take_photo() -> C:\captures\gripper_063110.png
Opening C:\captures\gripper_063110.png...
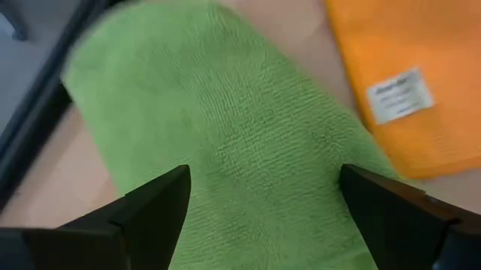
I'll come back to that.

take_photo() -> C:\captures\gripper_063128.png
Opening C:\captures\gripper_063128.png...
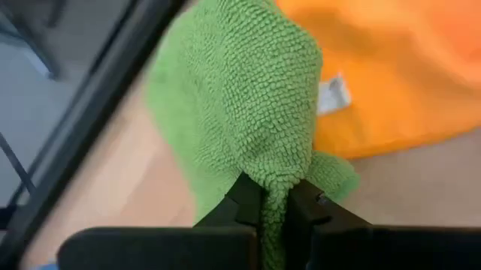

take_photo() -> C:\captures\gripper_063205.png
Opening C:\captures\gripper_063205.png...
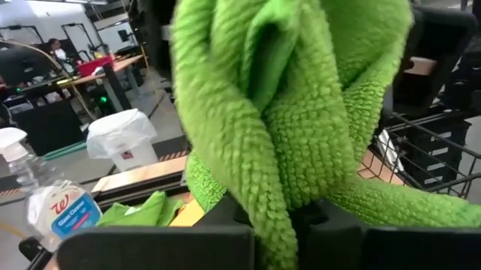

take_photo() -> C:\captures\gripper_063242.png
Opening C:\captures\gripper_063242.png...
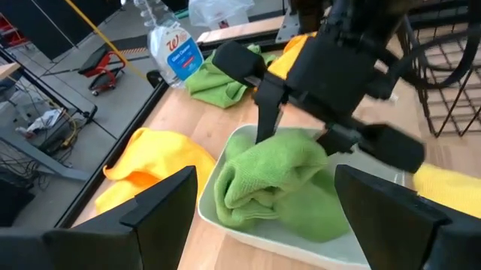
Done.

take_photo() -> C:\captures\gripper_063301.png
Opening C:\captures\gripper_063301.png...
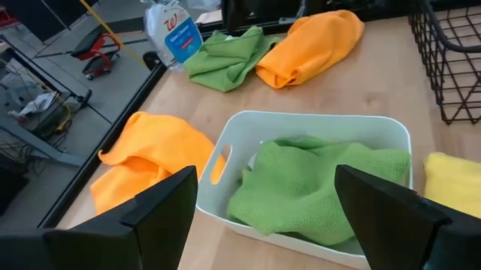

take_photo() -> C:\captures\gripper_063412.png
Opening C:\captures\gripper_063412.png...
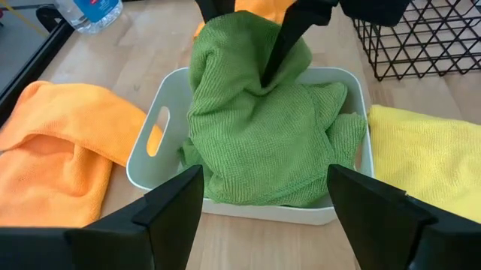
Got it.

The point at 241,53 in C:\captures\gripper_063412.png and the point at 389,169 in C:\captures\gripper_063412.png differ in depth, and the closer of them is the point at 241,53 in C:\captures\gripper_063412.png.
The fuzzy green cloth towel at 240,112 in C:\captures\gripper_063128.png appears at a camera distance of 0.097 m.
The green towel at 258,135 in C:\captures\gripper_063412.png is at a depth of 0.192 m.
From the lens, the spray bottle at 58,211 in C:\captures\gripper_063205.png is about 0.483 m away.
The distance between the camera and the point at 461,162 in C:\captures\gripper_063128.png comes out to 0.145 m.
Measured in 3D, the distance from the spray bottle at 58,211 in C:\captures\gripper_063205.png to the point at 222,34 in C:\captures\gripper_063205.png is 0.583 m.
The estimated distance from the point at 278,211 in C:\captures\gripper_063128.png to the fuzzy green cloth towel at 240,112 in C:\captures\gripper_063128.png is 0.040 m.
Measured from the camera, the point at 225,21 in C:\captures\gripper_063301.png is 0.350 m away.
